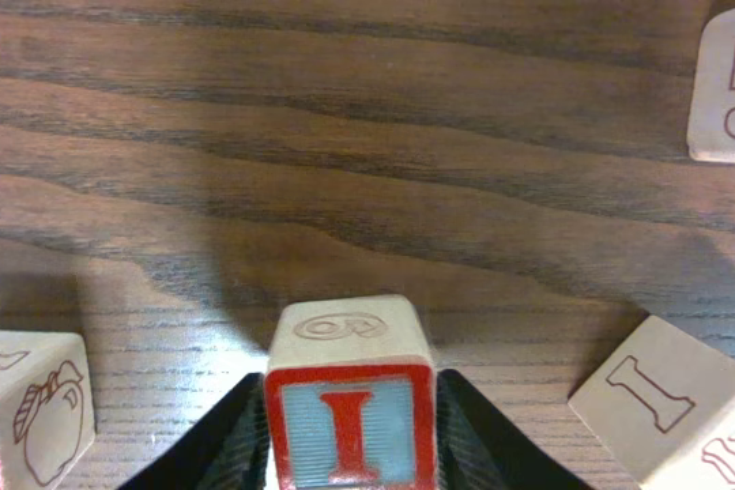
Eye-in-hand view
Prompt: Self-check: in my camera frame, up or down to aim at the block located at (351, 372)?
Response: up

